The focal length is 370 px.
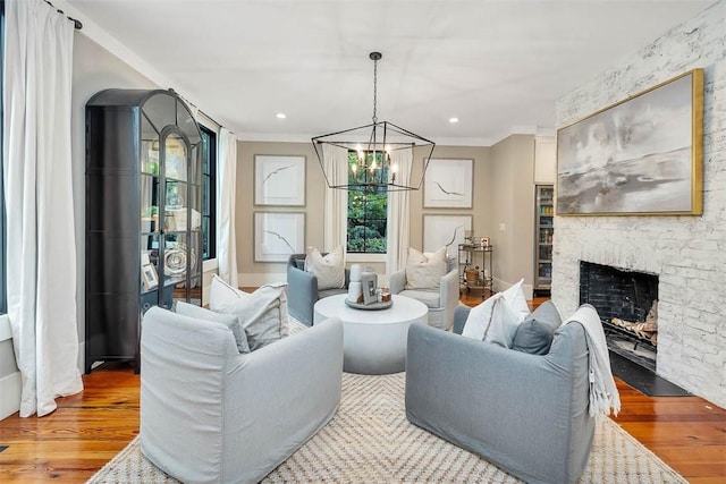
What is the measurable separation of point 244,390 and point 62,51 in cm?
249

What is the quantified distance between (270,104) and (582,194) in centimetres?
372

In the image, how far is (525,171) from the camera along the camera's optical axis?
18.3ft

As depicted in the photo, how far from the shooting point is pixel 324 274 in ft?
14.1

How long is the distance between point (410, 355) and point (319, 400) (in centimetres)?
56

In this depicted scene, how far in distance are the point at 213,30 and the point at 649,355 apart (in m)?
4.50

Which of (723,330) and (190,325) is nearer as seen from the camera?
(190,325)

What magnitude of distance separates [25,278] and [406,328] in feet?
7.99

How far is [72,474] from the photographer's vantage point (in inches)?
66.9

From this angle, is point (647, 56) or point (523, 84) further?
point (523, 84)

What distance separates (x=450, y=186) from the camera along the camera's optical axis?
638cm

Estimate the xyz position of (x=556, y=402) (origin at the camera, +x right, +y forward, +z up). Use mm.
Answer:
(811, 1552, -675)

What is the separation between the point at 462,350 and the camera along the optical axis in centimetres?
184

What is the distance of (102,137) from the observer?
9.06 feet

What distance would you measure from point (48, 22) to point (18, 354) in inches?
80.2

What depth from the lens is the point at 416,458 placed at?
1.84 meters

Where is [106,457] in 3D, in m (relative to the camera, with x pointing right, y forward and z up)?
(-1.27, 1.83, -1.06)

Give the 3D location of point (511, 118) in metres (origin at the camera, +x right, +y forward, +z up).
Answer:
(2.03, 5.08, 1.70)

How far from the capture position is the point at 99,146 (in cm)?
276

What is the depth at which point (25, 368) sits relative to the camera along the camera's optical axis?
2.20 meters

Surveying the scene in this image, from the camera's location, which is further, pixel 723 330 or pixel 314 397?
pixel 723 330

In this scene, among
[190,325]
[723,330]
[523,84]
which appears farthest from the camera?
[523,84]

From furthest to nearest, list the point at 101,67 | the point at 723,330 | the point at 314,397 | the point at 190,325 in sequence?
the point at 101,67 → the point at 723,330 → the point at 314,397 → the point at 190,325
